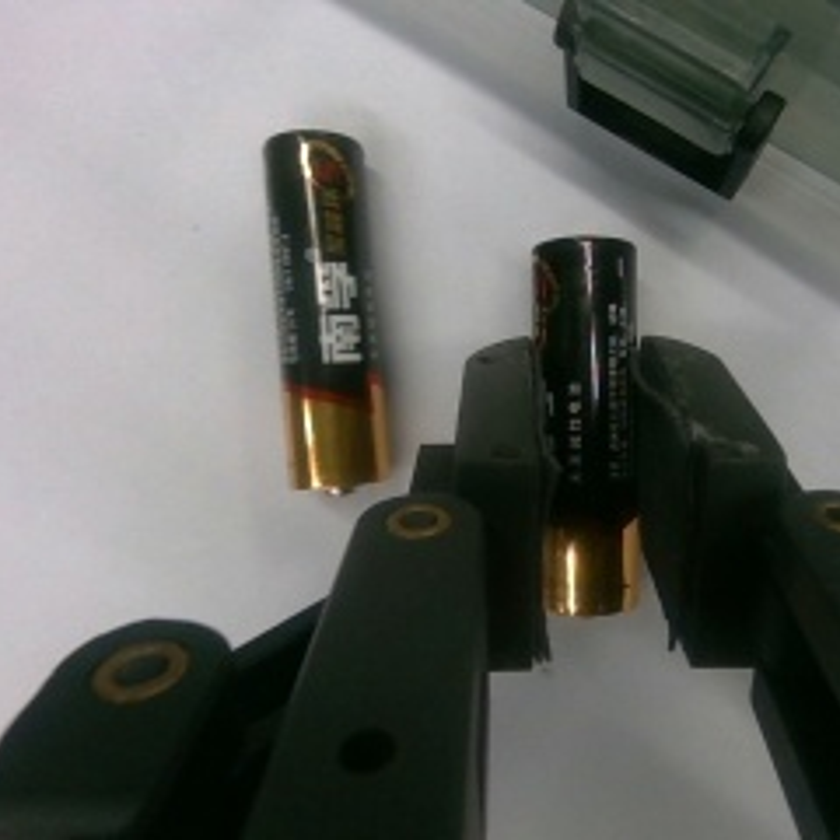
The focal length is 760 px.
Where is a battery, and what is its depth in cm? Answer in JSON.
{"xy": [313, 159], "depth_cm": 10.2}
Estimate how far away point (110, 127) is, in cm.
11.9
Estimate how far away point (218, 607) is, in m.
0.120
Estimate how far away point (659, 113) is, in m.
0.087
